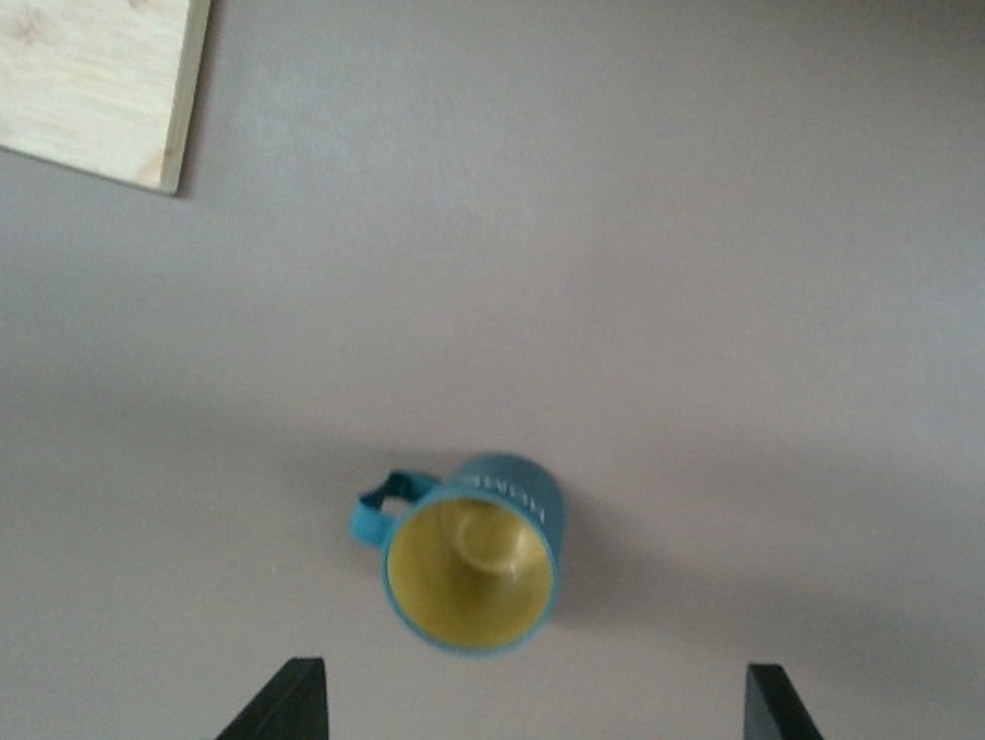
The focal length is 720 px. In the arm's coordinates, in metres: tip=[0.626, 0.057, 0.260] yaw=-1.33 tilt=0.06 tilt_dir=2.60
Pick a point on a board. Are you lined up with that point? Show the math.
Board: pixel (98, 50)
Where the gripper would land: (585, 449)
Gap right in the picture ≈ -0.257 m
Gap up in the picture ≈ 0.220 m
Picture right, in the arm's axes = (cos(yaw), sin(yaw)) = (cos(-1.33), sin(-1.33)) = (0.238, -0.971)
Picture up, in the arm's axes = (-sin(yaw), cos(yaw)) = (0.971, 0.238)
Move = gap right · picture right + gap up · picture up = -0.257 · (0.238, -0.971) + 0.220 · (0.971, 0.238) = (0.152, 0.302) m
Target = tip + move = (0.626, 0.057) + (0.152, 0.302) = (0.778, 0.359) m
Length of the move = √(0.152² + 0.302²) = 0.338 m
Lined up (within 0.02 m)? 0.338 ≥ 0.02, so no
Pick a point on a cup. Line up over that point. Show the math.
Cup: pixel (467, 554)
Where the gripper would land: (585, 449)
Gap right in the picture ≈ -0.072 m
Gap up in the picture ≈ -0.065 m
Picture right, in the arm's axes = (cos(yaw), sin(yaw)) = (cos(-1.33), sin(-1.33)) = (0.238, -0.971)
Picture up, in the arm's axes = (-sin(yaw), cos(yaw)) = (0.971, 0.238)
Move = gap right · picture right + gap up · picture up = -0.072 · (0.238, -0.971) + (-0.065) · (0.971, 0.238) = (-0.080, 0.054) m
Target = tip + move = (0.626, 0.057) + (-0.080, 0.054) = (0.546, 0.111) m
Length of the move = √((-0.080)² + 0.054²) = 0.097 m
Lined up before moving (within 0.02 m)? 0.097 ≥ 0.02, so no
